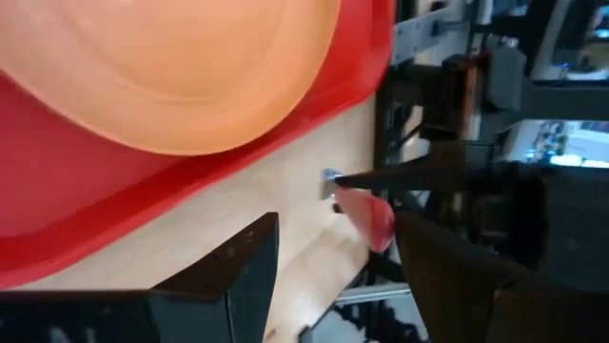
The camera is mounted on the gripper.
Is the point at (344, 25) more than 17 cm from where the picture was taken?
Yes

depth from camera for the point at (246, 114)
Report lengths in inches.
That's 9.3 in.

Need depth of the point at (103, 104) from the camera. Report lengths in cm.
The point at (103, 104) sits about 16.4 cm away.

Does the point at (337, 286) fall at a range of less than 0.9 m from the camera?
Yes

